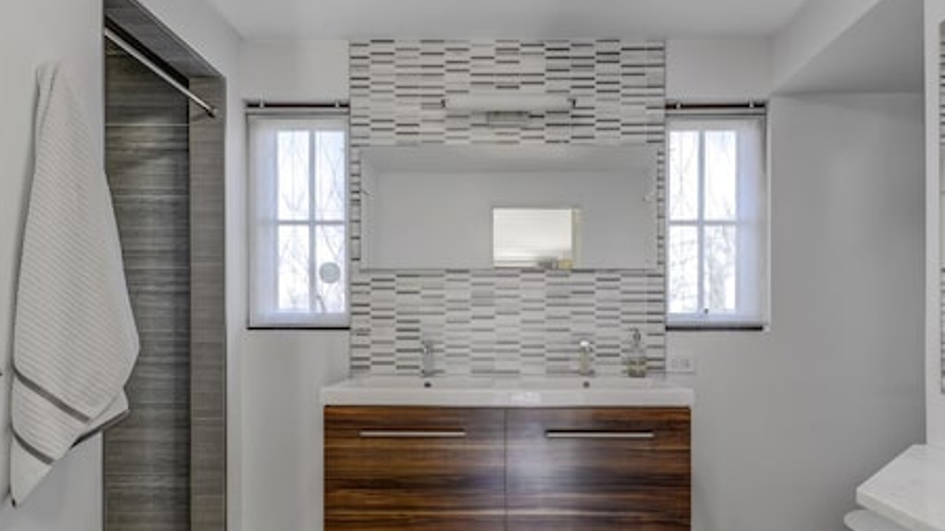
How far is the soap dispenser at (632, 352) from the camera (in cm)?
287.9
